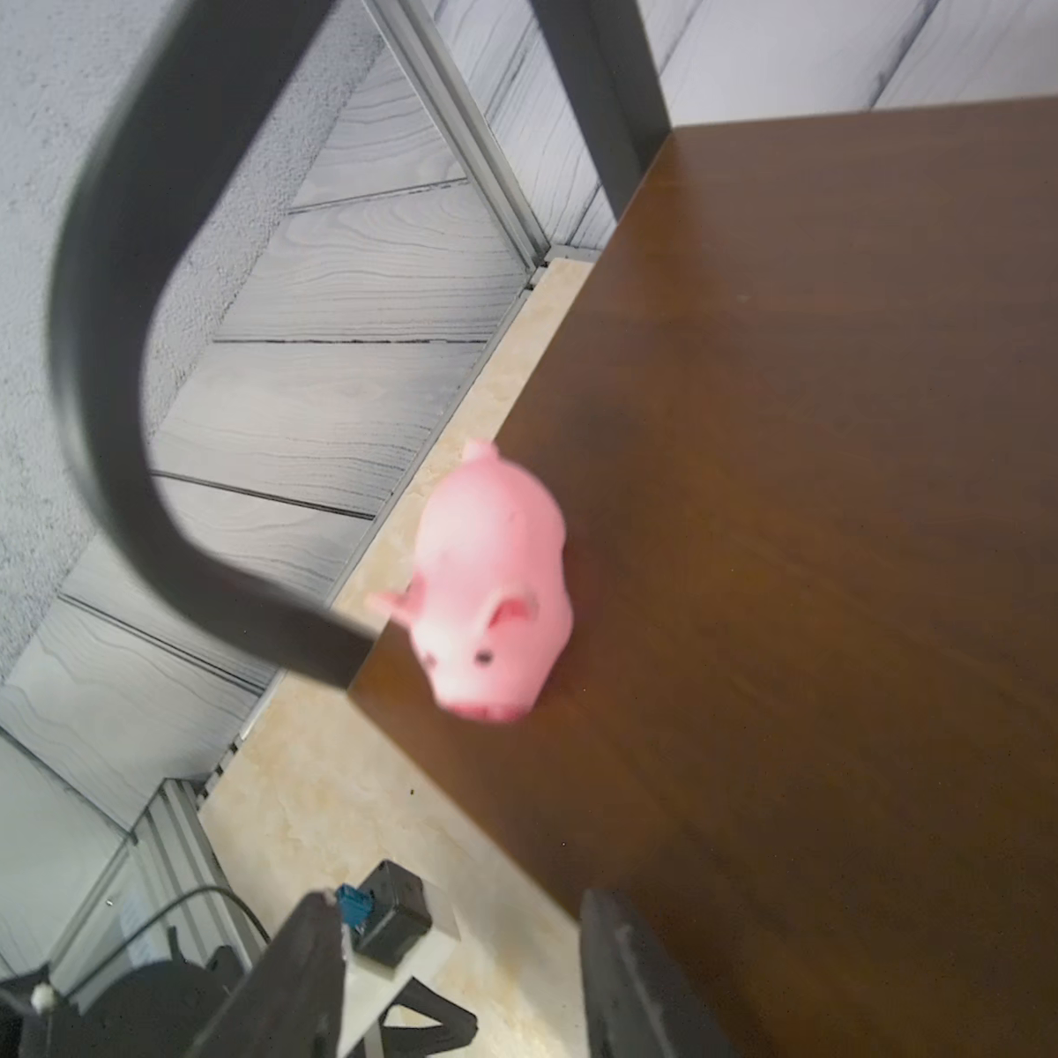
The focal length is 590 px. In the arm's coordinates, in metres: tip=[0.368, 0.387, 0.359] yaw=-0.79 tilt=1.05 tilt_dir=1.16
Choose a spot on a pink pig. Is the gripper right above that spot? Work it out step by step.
Pink pig: pixel (485, 604)
Going straight down, the gripper lands at: (536, 896)
Error right in the picture ~ 0.006 m (measured parallel to the ground, though from here the point appears left of the landing spot)
Error up in the picture ~ 0.042 m
Picture right, in the arm's axes = (cos(yaw), sin(yaw)) = (cos(-0.79), sin(-0.79)) = (0.704, -0.710)
Picture up, in the arm's axes = (-sin(yaw), cos(yaw)) = (0.710, 0.704)
Move = error right * picture right + error up * picture up = 0.006 * (0.704, -0.710) + 0.042 * (0.710, 0.704) = (0.034, 0.025) m
Target = tip + move = (0.368, 0.387) + (0.034, 0.025) = (0.402, 0.412) m
Length of the move = sqrt(0.034**2 + 0.025**2) = 0.042 m
Lined up (within 0.02 m)? 0.042 >= 0.02, so no
